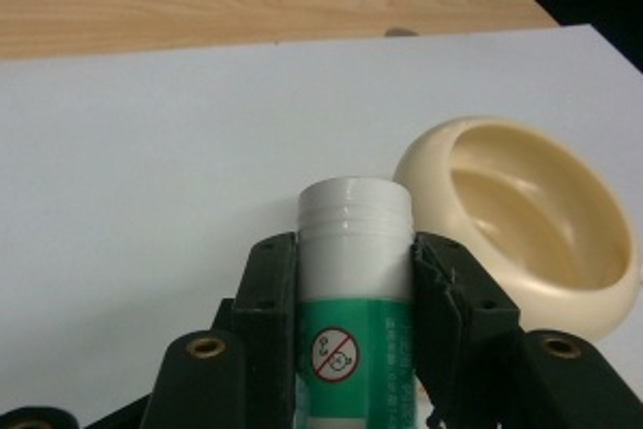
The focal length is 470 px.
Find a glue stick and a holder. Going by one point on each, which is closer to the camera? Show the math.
Glue stick: pixel (354, 354), depth: about 8.8 cm
Holder: pixel (528, 243), depth: about 21.4 cm
Comparison: 8.8 < 21.4
Answer: glue stick
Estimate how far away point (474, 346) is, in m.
0.075
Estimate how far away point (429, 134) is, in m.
0.182
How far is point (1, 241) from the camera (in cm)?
20.6
